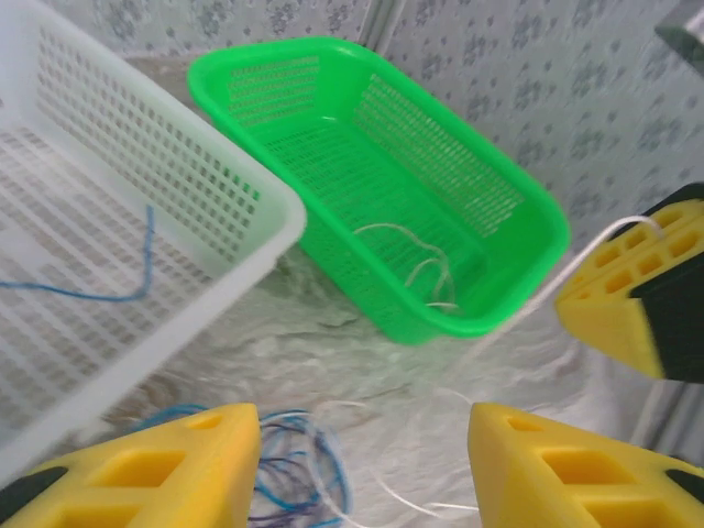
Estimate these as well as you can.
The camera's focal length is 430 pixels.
**Say which is nearer to the lens: the spot at [149, 54] or the spot at [123, 133].**
spot at [123, 133]

**Which lies at the greater depth: the spot at [514, 418] or the spot at [553, 345]?**
spot at [553, 345]

**How far away does the spot at [661, 473] sit from the point where this was shot, in mm? Number only.**
62

**Now determine: the spot at [360, 47] or the spot at [169, 480], which is farther from the camera?**
spot at [360, 47]

**Q: distance between the spot at [123, 133] and the spot at [553, 345], in mm? Number only.**
482

**How far do you reckon the spot at [661, 473] is from the spot at [360, 47], in mm? Number only.**
562

**what's the real distance the spot at [169, 480] to the spot at [149, 54]
In mm, please. Number only.**
643

